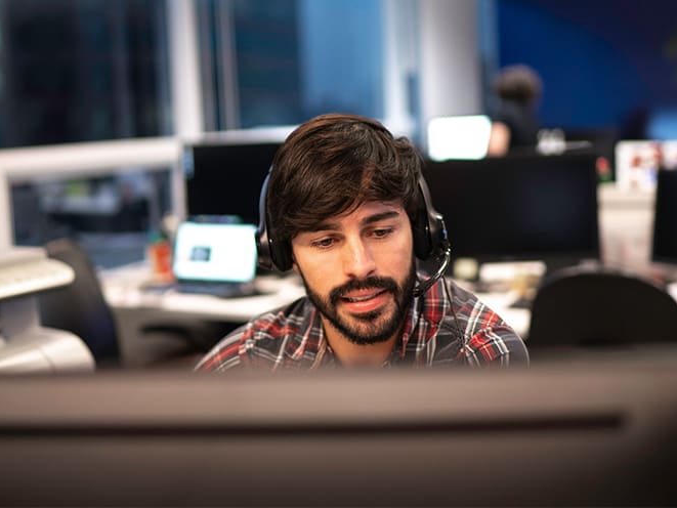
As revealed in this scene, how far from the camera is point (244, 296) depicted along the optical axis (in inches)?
128

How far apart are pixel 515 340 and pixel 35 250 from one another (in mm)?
1260

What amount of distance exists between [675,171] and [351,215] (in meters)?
2.24

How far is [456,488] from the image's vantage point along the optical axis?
1.31 feet

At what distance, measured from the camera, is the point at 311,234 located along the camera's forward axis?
124cm

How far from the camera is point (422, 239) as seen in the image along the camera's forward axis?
4.31ft

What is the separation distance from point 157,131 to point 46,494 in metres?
4.38

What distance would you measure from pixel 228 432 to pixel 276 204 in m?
0.88

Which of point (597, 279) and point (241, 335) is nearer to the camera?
point (241, 335)

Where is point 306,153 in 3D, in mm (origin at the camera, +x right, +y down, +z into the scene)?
(-46, -145, 1231)

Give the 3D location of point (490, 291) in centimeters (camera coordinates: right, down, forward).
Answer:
(55, 14, 314)

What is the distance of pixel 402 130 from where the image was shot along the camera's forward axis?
7490 mm

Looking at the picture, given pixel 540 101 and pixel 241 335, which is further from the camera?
pixel 540 101

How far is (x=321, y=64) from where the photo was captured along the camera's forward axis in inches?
286

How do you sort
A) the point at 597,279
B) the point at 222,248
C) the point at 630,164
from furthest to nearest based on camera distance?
the point at 630,164
the point at 222,248
the point at 597,279

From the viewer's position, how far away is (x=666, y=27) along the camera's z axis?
7.87 meters

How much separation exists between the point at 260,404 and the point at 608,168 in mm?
4141

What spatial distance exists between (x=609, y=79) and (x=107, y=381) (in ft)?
27.1

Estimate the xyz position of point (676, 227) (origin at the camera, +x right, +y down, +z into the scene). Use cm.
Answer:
(123, -9, 312)

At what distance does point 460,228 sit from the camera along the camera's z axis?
3.09m

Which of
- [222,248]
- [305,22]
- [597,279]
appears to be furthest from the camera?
[305,22]

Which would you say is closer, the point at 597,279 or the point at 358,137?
the point at 358,137

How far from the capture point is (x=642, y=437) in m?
0.39
